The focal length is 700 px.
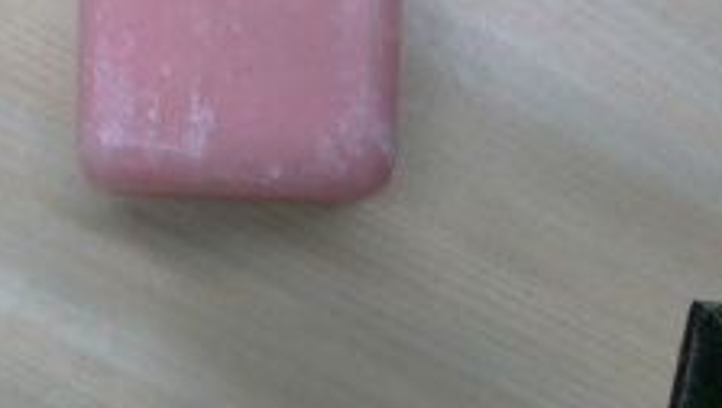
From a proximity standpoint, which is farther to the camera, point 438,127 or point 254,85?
point 438,127

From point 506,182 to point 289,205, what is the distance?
0.146 ft

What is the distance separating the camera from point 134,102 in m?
0.110

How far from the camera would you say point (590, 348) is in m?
0.152

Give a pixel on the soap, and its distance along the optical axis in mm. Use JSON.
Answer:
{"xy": [237, 40], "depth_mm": 113}

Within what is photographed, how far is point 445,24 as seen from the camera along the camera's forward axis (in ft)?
0.487

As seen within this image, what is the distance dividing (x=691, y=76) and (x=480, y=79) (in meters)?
0.043

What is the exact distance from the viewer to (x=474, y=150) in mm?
149

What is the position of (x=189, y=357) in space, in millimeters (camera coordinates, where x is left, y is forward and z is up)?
(35, 139, -32)

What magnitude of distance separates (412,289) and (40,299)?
3.00 inches

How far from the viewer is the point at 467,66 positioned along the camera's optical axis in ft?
0.489

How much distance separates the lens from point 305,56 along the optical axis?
11.4 cm

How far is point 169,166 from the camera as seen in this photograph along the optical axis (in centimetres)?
11.1

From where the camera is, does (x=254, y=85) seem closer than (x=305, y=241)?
Yes

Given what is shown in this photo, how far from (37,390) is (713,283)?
0.143 m

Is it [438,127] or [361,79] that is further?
[438,127]

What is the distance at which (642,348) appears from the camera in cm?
15.4

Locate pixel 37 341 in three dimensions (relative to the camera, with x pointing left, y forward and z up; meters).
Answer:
(0.066, 0.134, -0.028)
